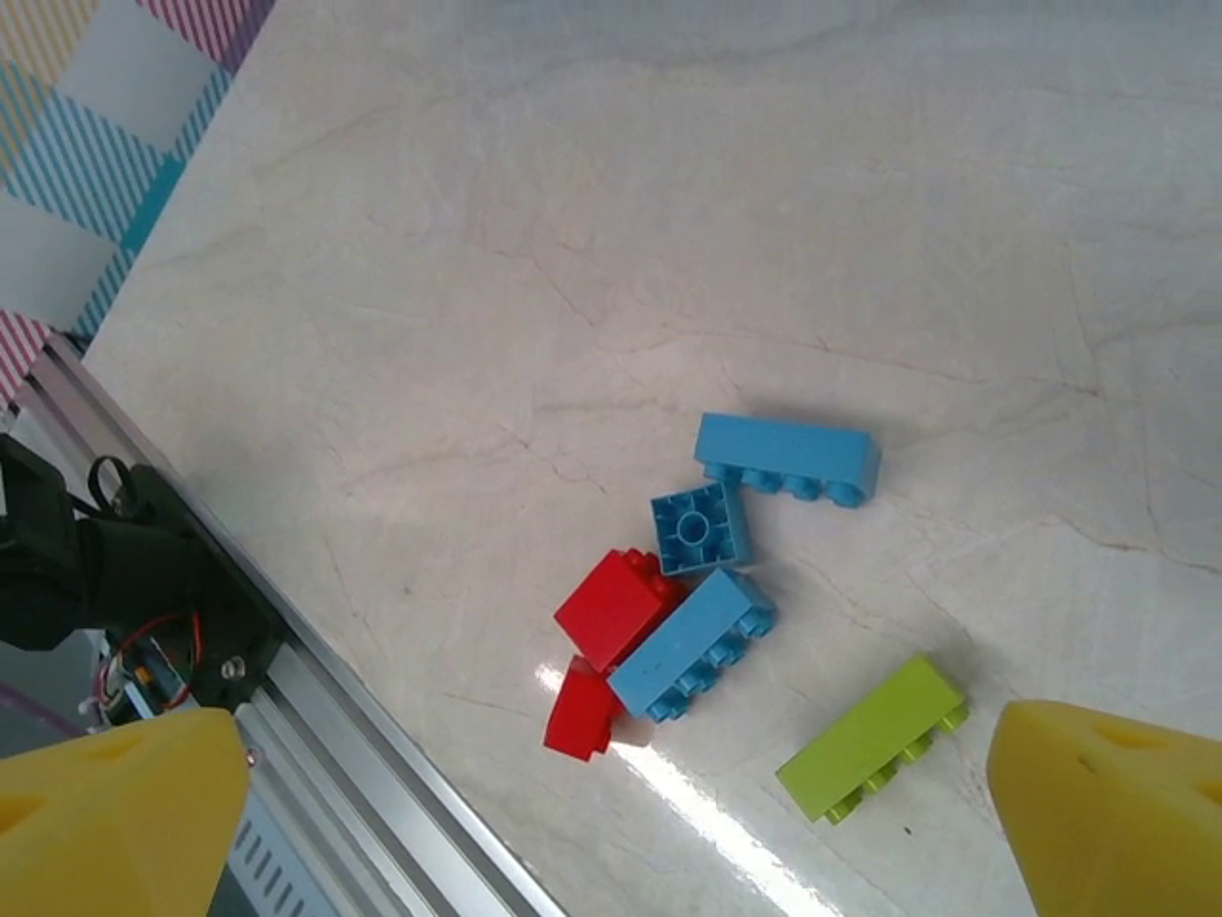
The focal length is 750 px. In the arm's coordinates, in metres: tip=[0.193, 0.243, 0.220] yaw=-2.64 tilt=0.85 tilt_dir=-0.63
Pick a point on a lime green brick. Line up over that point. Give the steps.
Lime green brick: at (884, 734)
Where the gripper would land: (852, 706)
Gap right in the image ≈ 0.009 m
Gap up in the image ≈ -0.009 m
Image right, in the arm's axes = (cos(yaw), sin(yaw)) = (cos(-2.64), sin(-2.64)) = (-0.877, -0.481)
Image up, in the arm's axes = (-sin(yaw), cos(yaw)) = (0.481, -0.877)
Move = gap right * image right + gap up * image up = 0.009 * (-0.877, -0.481) + (-0.009) * (0.481, -0.877) = (-0.012, 0.004) m
New position = tip + move = (0.193, 0.243) + (-0.012, 0.004) = (0.181, 0.247) m
Distance to move = sqrt((-0.012)^2 + 0.004^2) = 0.013 m
Already lined up (within 0.02 m)? 0.013 < 0.02, so yes
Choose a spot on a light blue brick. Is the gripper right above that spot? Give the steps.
Light blue brick: at (701, 524)
Where the gripper would land: (852, 706)
Gap right in the image ≈ -0.055 m
Gap up in the image ≈ 0.070 m
Image right, in the arm's axes = (cos(yaw), sin(yaw)) = (cos(-2.64), sin(-2.64)) = (-0.877, -0.481)
Image up, in the arm's axes = (-sin(yaw), cos(yaw)) = (0.481, -0.877)
Move = gap right * image right + gap up * image up = -0.055 * (-0.877, -0.481) + 0.070 * (0.481, -0.877) = (0.082, -0.035) m
New position = tip + move = (0.193, 0.243) + (0.082, -0.035) = (0.275, 0.208) m
Distance to move = sqrt(0.082^2 + (-0.035)^2) = 0.089 m
Lined up (within 0.02 m)? 0.089 >= 0.02, so no
